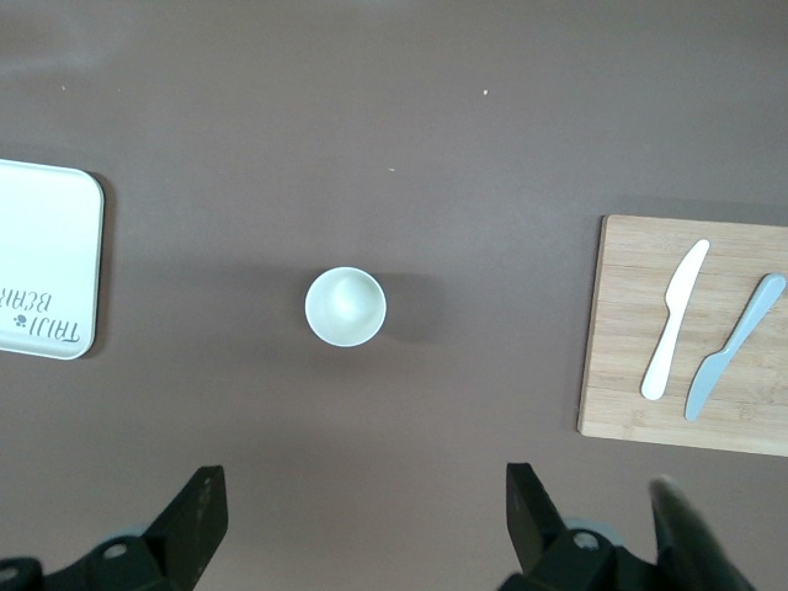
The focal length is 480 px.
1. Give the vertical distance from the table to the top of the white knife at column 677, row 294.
roughly 15 mm
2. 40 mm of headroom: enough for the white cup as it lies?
nope
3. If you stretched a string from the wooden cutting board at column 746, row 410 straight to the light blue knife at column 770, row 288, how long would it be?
roughly 131 mm
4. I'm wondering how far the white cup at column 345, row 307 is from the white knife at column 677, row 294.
roughly 354 mm
